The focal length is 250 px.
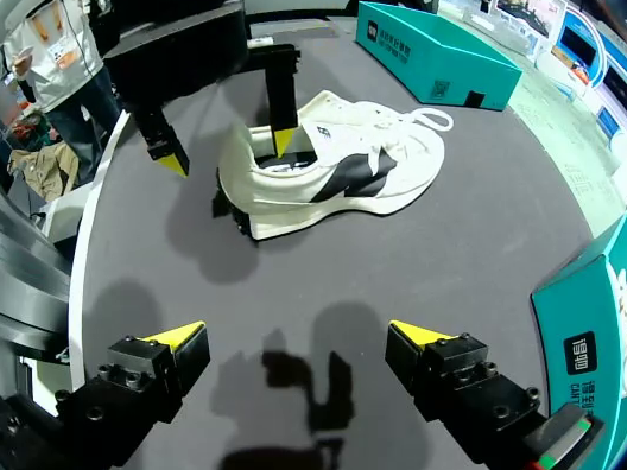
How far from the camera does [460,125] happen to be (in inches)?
15.85

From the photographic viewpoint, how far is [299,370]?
0.716 ft

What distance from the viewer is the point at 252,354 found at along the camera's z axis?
224 mm

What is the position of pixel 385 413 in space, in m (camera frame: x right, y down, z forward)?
(0.075, 0.177, 0.197)

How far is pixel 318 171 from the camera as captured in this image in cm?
22.0

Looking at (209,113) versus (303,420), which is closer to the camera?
(303,420)

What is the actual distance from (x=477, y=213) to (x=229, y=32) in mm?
362

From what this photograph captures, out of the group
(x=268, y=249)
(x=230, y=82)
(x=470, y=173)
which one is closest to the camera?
(x=268, y=249)

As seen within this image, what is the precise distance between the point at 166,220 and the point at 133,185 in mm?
113

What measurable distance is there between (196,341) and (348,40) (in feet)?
2.662

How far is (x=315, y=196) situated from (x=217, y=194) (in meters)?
0.145

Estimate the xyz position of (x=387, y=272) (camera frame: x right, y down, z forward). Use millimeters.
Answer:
(82, 41, 267)

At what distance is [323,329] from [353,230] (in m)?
0.116

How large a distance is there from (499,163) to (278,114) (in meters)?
0.417

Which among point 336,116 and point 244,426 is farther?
point 336,116

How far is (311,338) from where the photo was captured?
9.19 inches

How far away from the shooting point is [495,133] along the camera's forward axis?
15.96 inches

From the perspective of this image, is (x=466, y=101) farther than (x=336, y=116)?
Yes

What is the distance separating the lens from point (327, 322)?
24.2 centimetres

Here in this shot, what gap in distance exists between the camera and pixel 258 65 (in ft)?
0.462

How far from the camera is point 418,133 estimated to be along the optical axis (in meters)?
0.280

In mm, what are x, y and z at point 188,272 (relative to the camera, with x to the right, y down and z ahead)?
(-142, 43, 261)

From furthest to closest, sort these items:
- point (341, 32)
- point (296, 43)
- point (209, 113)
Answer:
point (341, 32) → point (296, 43) → point (209, 113)
